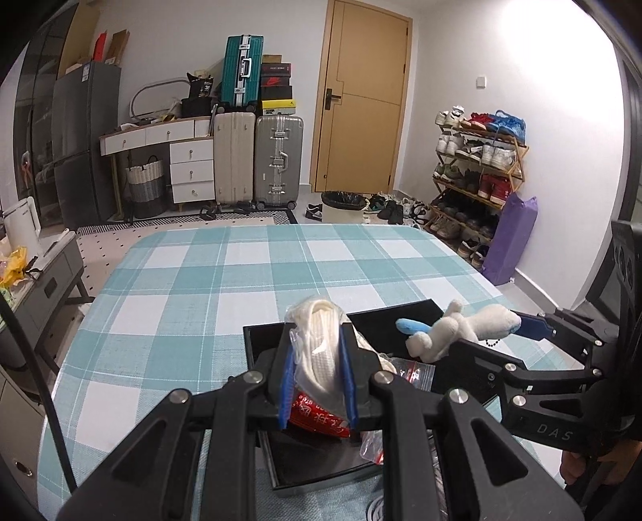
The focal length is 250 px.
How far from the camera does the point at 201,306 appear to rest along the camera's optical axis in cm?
28.5

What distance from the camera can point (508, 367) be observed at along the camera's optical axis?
0.320 feet

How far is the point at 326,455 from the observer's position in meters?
0.153

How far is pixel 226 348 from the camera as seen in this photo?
23.8cm

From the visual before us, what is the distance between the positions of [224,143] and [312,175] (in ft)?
3.259

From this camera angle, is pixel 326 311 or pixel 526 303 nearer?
pixel 326 311

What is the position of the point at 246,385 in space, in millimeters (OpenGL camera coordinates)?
(-24, -38, -71)

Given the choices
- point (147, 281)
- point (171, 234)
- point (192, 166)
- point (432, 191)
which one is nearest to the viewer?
point (147, 281)

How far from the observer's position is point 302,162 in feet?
7.182

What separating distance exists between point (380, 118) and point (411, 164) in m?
0.575

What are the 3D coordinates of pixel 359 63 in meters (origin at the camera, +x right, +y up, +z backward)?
(0.376, 1.930, -1.723)

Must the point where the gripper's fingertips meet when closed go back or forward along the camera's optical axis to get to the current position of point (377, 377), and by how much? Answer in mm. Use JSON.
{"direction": "back", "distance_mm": 55}

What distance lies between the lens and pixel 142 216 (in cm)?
155.5

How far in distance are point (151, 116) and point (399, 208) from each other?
84.82 inches

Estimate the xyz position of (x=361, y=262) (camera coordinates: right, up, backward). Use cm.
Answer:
(7.2, 0.7, -42.5)

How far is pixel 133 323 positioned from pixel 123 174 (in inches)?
80.94

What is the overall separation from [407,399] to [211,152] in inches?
73.55

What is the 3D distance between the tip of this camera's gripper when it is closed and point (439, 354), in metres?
0.083

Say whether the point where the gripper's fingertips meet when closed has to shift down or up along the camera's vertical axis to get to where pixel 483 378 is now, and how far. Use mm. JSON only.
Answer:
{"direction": "down", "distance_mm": 32}

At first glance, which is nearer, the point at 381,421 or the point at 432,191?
the point at 381,421

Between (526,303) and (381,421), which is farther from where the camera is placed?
(526,303)

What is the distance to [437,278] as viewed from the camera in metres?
0.402

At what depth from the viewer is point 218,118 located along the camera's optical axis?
1392 millimetres

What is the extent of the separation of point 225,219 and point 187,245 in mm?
1311

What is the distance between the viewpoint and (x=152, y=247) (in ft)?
1.305

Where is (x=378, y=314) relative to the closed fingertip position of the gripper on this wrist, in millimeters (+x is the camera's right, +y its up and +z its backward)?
(52, -7, -76)

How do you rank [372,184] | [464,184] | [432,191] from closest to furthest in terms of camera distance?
[464,184]
[432,191]
[372,184]
